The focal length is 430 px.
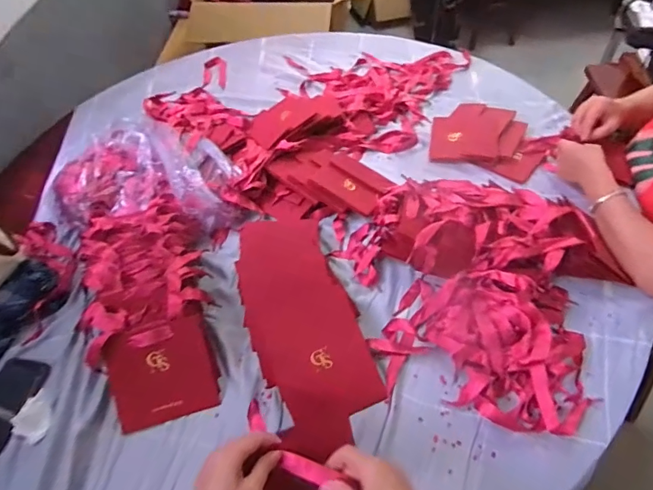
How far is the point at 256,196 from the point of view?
2.841 feet

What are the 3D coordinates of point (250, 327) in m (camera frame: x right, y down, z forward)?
(-0.121, 0.132, 0.689)

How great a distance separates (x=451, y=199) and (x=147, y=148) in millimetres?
599

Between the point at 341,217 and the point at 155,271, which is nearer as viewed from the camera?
the point at 155,271

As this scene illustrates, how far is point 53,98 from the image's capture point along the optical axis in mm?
1377

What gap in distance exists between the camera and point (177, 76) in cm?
121.1

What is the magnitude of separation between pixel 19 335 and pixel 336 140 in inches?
27.62

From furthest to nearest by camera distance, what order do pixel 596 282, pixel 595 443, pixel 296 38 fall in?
pixel 296 38 → pixel 596 282 → pixel 595 443

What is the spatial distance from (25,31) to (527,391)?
57.97 inches

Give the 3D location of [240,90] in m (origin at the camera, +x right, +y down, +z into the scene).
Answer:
(-0.231, -0.420, 1.169)

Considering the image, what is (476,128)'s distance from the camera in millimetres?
962

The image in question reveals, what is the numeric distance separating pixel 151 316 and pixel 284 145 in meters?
0.43

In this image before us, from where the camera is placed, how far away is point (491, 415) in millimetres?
581

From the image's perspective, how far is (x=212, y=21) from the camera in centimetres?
182.0

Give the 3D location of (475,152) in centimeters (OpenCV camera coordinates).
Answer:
(32.1, -19.9, 91.7)

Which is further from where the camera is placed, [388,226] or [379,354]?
[388,226]

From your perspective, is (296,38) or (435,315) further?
(296,38)

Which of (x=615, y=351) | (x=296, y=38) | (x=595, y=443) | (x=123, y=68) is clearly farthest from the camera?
(x=123, y=68)

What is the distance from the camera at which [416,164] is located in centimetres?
93.3

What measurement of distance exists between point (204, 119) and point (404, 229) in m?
0.61

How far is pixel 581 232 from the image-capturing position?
2.186 feet

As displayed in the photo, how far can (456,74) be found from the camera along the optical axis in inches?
44.94

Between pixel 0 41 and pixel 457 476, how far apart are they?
54.49 inches
